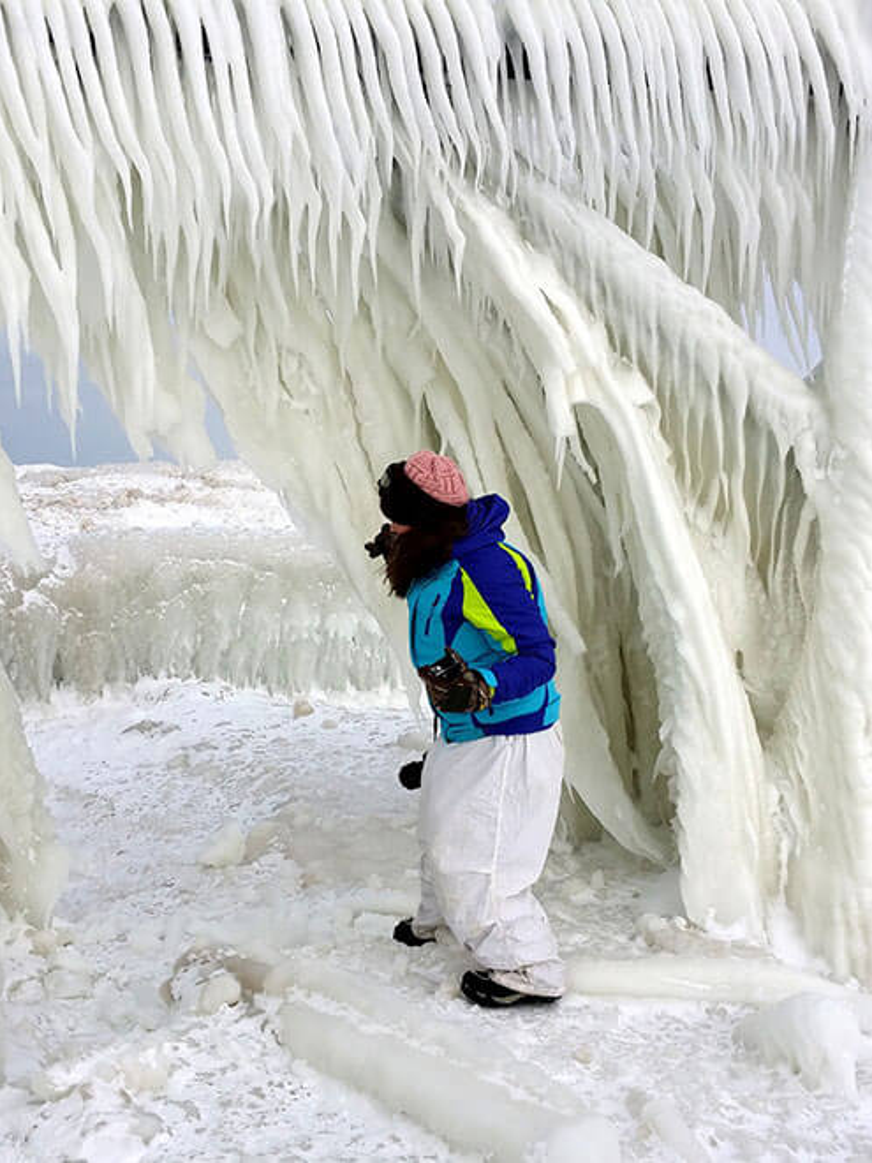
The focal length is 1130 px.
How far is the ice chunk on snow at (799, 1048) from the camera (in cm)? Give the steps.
Edge pixels: (736, 1037), (861, 1037)
True size ≈ 22.2 cm
Size in pixels = 861 − 736 = 125 px
Distance = focal length × true size / size in pixels = 1130 × 22.2 / 125 = 200.7 cm
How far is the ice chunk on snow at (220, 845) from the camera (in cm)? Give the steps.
Edge pixels: (240, 823), (206, 868)
True size ≈ 16.1 cm
Size in pixels = √((240 − 206)² + (868 − 823)²) = 56 px
Distance = focal length × true size / size in pixels = 1130 × 16.1 / 56 = 324.9 cm
